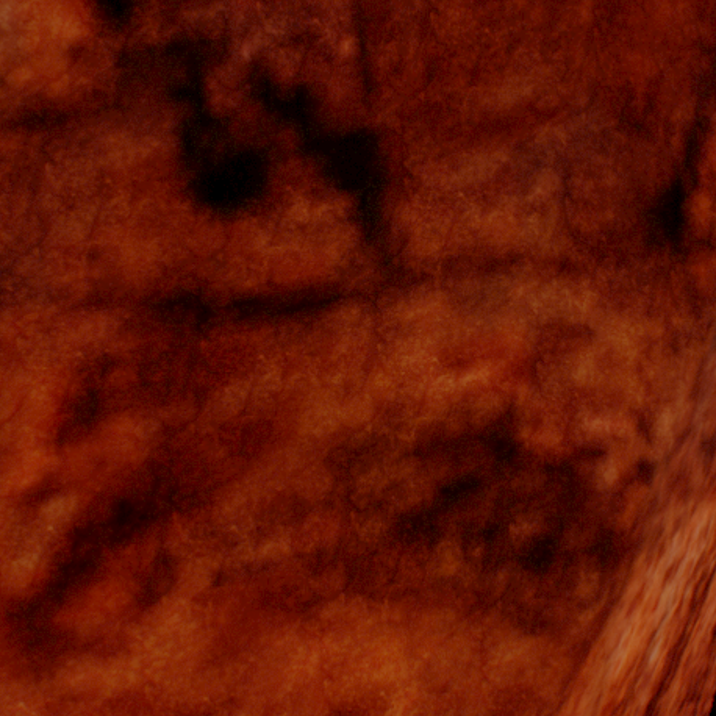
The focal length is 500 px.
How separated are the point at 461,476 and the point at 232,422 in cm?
66

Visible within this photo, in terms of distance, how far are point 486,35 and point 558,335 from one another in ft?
2.94

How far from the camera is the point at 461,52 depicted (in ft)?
4.47

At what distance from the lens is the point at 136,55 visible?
136 centimetres

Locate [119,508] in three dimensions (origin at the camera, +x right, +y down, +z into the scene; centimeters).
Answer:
(-64, 41, 143)

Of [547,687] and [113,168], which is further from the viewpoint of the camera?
[547,687]

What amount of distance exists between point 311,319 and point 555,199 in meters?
0.79

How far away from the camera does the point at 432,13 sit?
53.4 inches

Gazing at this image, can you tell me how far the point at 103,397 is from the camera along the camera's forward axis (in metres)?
1.41

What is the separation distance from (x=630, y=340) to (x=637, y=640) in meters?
1.53

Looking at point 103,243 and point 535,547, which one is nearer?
point 103,243

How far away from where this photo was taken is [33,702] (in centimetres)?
146

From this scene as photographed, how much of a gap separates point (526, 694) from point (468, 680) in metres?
0.27

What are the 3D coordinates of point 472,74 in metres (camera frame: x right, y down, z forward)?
(0.33, -0.81, 1.36)

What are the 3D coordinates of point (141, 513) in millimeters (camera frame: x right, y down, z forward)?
(-586, 419, 1431)

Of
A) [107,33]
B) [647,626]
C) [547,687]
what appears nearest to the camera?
[107,33]

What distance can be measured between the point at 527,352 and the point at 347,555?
776mm

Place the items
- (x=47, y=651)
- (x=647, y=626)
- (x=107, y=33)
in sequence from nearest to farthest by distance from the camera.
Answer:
(x=107, y=33) → (x=47, y=651) → (x=647, y=626)

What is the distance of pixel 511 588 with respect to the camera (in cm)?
157

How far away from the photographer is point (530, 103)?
4.50 ft

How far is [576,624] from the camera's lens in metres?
1.71

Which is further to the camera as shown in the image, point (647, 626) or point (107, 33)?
point (647, 626)

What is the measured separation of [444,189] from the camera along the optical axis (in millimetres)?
1383
